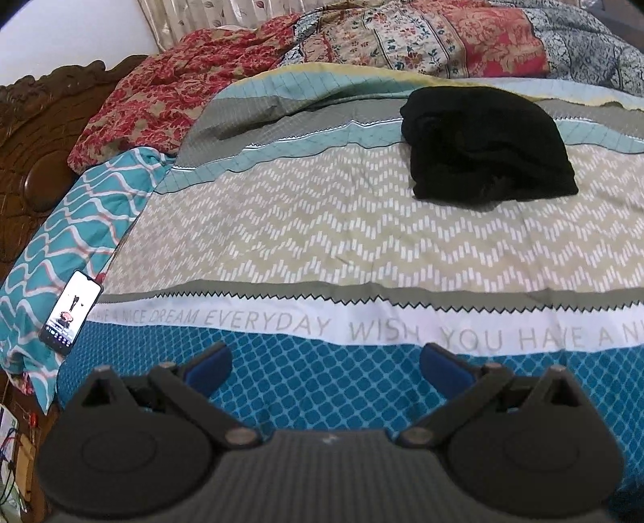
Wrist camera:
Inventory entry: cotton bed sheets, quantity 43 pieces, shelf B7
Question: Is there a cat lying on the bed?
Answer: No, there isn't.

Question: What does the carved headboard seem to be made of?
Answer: It seems to be made of dark brown wood.

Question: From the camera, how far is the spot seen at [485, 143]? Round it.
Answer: about 28 cm

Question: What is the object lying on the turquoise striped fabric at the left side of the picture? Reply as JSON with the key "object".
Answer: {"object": "smartphone"}

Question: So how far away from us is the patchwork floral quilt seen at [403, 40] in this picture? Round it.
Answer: about 48 cm

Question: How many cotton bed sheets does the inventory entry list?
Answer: The entry lists 43 pieces.

